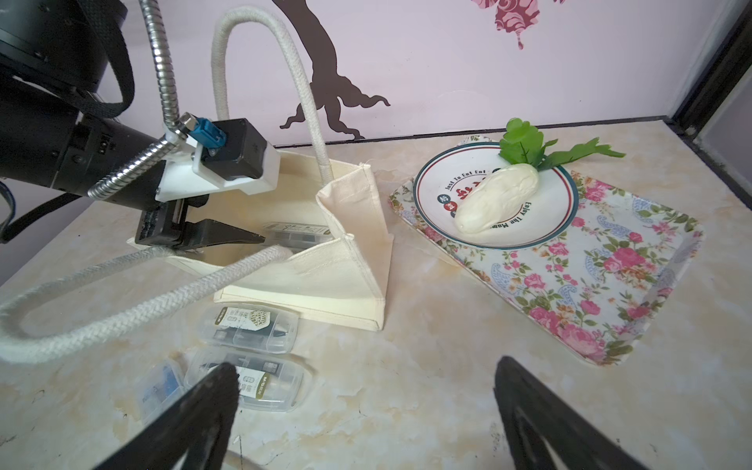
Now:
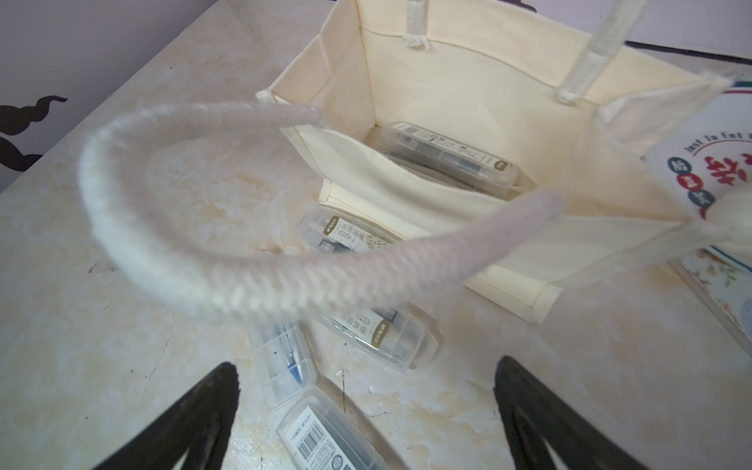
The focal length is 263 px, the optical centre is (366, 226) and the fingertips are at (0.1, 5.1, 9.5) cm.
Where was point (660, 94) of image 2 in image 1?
[345, 177]
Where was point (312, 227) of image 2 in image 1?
[207, 323]
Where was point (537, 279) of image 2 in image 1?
[367, 298]
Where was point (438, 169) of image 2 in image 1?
[292, 245]
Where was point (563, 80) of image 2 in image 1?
[321, 179]
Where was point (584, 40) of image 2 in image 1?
[315, 160]
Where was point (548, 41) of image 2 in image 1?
[306, 163]
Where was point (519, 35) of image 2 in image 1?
[296, 163]
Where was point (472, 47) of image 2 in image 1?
[287, 172]
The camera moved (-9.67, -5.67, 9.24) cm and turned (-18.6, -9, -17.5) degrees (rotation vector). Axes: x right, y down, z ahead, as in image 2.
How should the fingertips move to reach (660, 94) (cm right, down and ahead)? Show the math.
Same point in image 1: (345, 177)
Lens distortion: small
Corrected for the turn = (345, 177) rotated by (18.6, 9, 17.5) degrees = (418, 82)
Disparity in x = 418 - 660 = -242 px
Pixels from centre = 418 - 366 = 52 px
Depth = (focal length · move right - pixels from centre · move ahead) / disparity = (263 · (-9.67) - 52 · 9.24) / (-242) = (-2543.21 - 480.48) / (-242) = -3023.69 / (-242) = 12.5 cm
Right of the camera ≈ 14.0 cm
Down from the camera ≈ -5.8 cm
From the fingertips = (right, down, depth) - fingertips = (14.0, -5.8, 12.5) - (0.1, 5.1, 9.5) = (13.9, -10.9, 3.0) cm
Between the fingers? no
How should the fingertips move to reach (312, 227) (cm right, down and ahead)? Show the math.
Same point in image 1: (207, 323)
Lens distortion: small
Corrected for the turn = (207, 323) rotated by (18.6, 9, 17.5) degrees = (256, 191)
Disparity in x = 256 - 312 = -56 px
Pixels from centre = 256 - 366 = -110 px
Depth = (focal length · move right - pixels from centre · move ahead) / disparity = (263 · (-9.67) - (-110) · 9.24) / (-56) = (-2543.21 - (-1016.4)) / (-56) = -1526.81 / (-56) = 27.3 cm
Right of the camera = (x - centre x) · depth / focal length = (312 - 366) · 27.3 / 263 = -5.6 cm
Down from the camera = (y - centre y) · depth / focal length = (227 - 226) · 27.3 / 263 = 0.1 cm
From the fingertips = (right, down, depth) - fingertips = (-5.6, 0.1, 27.3) - (0.1, 5.1, 9.5) = (-5.7, -5.0, 17.8) cm
Between the fingers? no
